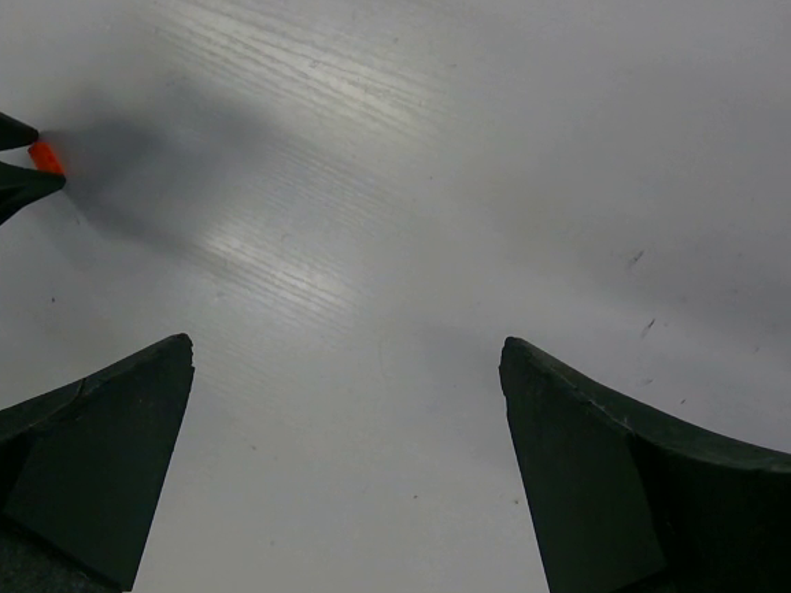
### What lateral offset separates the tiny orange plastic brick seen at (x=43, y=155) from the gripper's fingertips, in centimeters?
left by 19.8 centimeters

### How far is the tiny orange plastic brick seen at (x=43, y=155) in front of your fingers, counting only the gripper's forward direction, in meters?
roughly 0.194 meters

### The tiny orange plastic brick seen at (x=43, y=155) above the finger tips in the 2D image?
yes

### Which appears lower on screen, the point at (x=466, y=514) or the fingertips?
the point at (x=466, y=514)

